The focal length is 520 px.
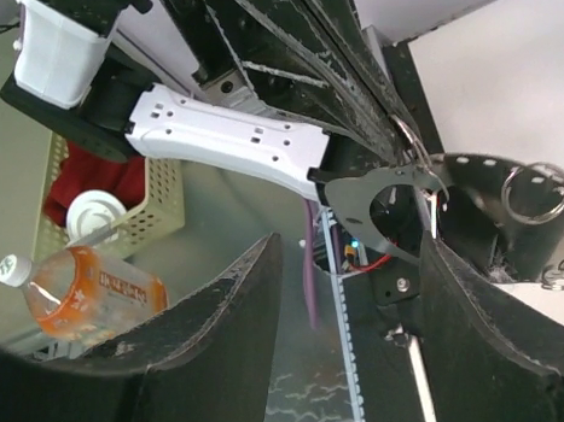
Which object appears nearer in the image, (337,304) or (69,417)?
(69,417)

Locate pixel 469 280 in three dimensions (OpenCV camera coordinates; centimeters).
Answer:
(3.9, 1.5, 10.5)

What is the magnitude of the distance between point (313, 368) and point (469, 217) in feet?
1.33

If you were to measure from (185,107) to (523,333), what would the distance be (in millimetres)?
470

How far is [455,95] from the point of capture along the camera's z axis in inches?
23.82

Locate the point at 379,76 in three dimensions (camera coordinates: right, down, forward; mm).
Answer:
(34, -47, 176)

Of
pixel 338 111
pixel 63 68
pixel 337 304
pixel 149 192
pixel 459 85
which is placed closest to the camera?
pixel 338 111

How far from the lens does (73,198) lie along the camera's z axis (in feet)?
2.65

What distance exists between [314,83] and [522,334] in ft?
0.46

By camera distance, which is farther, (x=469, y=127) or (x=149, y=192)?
(x=149, y=192)

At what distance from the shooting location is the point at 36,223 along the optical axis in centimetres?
80.5

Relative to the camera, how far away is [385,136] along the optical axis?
0.581 feet

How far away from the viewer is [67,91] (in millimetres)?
459

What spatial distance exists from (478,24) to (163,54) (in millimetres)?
451

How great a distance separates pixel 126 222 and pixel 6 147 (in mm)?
614

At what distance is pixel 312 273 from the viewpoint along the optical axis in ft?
1.99

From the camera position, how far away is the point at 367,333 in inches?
21.07

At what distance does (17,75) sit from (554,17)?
0.57 metres

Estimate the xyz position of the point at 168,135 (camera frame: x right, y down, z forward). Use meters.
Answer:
(-0.104, -0.071, 0.506)

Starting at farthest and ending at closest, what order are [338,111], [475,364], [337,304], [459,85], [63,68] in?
[459,85]
[337,304]
[63,68]
[338,111]
[475,364]

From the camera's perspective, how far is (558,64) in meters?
0.54

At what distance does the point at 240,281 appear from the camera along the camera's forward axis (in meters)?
0.11

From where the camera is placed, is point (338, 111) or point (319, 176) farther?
point (319, 176)
